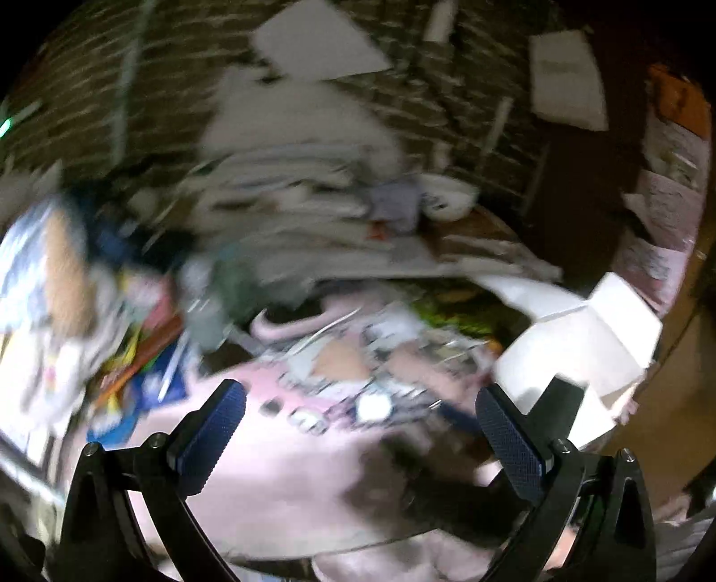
Operator: What's the distance to the pink mat at column 278, row 484 from the camera position?
[A] 98 mm [B] 198 mm
Robot: [B]
Operator: The white container at column 577, row 340 is how far from the camera?
[A] 311 mm [B] 159 mm
Robot: [A]
Operator: What's the depth to the point at column 539, row 168?
[A] 664 mm [B] 473 mm
Robot: [A]
Operator: Roughly how far is the pink mat at column 278, row 484 from the white container at column 577, row 340 in the actual scene?
[A] 218 mm [B] 427 mm [C] 111 mm [D] 57 mm
Robot: [B]
Operator: Please estimate how far the point at column 539, row 168 lies from the point at column 344, row 118.
[A] 342 mm [B] 1319 mm [C] 2589 mm [D] 672 mm
Robot: [D]
Operator: Relative to the camera, is the point at column 127, row 306 nearer than the point at column 311, row 169?
[A] Yes [B] No
Robot: [A]
Operator: Tell me the distance between the point at column 311, row 169 and the point at column 528, row 357.
[A] 713 mm [B] 353 mm [C] 175 mm
Robot: [B]
Operator: hey which is further back, the point at column 431, row 300 or the point at column 436, row 499
[A] the point at column 431, row 300 [B] the point at column 436, row 499
Robot: [A]
